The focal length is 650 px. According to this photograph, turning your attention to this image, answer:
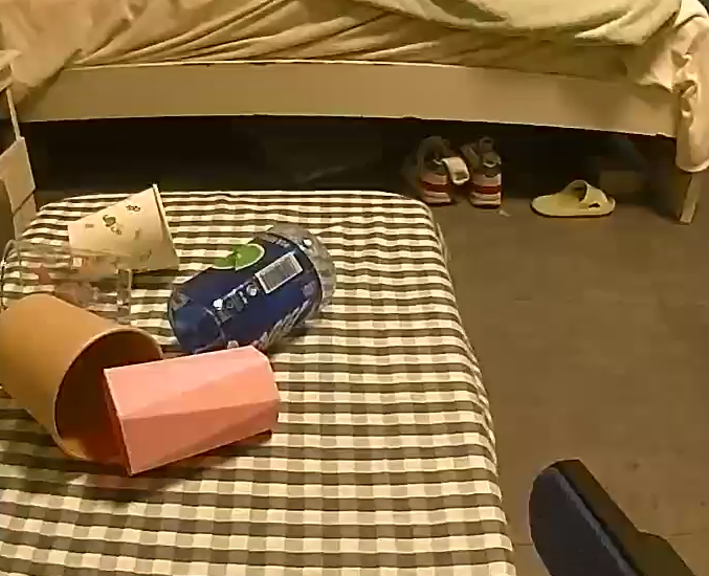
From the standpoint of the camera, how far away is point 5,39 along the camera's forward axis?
1368 millimetres

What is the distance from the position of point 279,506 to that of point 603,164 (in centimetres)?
169.3

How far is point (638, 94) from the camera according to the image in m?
1.46

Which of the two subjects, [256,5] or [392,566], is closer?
[392,566]

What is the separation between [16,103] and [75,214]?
41.94 inches

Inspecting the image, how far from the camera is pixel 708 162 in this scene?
4.980 ft

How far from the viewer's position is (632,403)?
3.666 ft

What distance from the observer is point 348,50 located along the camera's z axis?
4.640 feet

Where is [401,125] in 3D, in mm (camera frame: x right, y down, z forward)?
(139, -455, 1776)

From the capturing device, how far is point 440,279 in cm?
53.7

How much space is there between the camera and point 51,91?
1434 mm

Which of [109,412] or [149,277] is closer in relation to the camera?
[109,412]

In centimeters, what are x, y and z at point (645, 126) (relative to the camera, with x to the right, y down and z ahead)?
(75.8, -40.3, 150.5)

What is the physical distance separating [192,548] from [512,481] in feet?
2.49

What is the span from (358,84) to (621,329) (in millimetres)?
803

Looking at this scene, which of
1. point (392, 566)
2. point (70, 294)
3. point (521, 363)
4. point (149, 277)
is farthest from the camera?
point (521, 363)

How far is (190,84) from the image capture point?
1.44m

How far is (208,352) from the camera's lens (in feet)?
1.32

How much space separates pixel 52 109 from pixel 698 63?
5.380ft

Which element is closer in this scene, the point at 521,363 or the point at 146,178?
the point at 521,363

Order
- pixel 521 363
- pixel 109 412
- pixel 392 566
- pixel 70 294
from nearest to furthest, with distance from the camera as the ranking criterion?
pixel 392 566, pixel 109 412, pixel 70 294, pixel 521 363

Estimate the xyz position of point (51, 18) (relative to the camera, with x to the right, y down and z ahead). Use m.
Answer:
(-0.725, -0.666, 1.357)

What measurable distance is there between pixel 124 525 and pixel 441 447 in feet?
0.64
